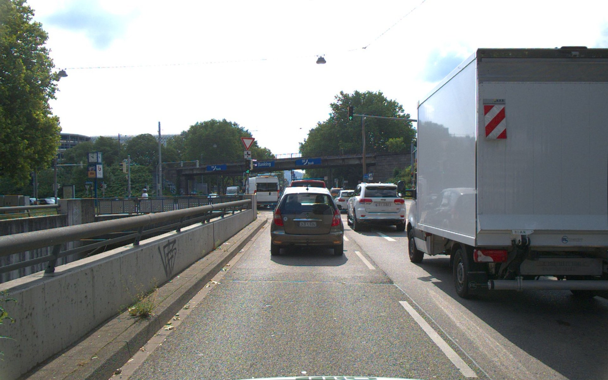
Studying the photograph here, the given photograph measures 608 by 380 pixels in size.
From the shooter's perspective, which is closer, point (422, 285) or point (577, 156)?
point (577, 156)

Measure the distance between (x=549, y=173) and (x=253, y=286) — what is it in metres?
4.60

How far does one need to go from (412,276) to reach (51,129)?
35937 mm

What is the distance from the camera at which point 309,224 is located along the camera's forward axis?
12172 millimetres

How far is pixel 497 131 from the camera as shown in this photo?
6410 millimetres

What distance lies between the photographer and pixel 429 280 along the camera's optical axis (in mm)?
8854

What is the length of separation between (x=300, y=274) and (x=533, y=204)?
14.4 ft

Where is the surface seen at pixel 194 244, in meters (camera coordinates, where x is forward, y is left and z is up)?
(9.89, 2.21, -1.06)

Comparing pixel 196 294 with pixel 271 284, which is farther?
pixel 271 284

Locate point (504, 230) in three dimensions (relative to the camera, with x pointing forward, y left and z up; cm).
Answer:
(642, -245, -52)

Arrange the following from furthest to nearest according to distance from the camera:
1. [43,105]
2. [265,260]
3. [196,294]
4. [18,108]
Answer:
1. [43,105]
2. [18,108]
3. [265,260]
4. [196,294]

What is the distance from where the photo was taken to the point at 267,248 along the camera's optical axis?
13.6 meters

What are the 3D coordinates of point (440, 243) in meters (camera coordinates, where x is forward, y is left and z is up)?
(10.20, -2.62, -1.08)

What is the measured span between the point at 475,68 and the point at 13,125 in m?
34.9

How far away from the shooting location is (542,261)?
682 cm

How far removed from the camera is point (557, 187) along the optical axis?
255 inches

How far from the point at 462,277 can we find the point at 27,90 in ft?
121

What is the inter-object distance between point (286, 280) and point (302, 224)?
344 centimetres

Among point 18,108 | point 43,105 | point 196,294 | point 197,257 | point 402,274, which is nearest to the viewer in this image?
point 196,294

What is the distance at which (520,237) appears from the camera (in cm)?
637

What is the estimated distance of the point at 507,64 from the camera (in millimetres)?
6509

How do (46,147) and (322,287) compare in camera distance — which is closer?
(322,287)

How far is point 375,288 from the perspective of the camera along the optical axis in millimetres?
8122
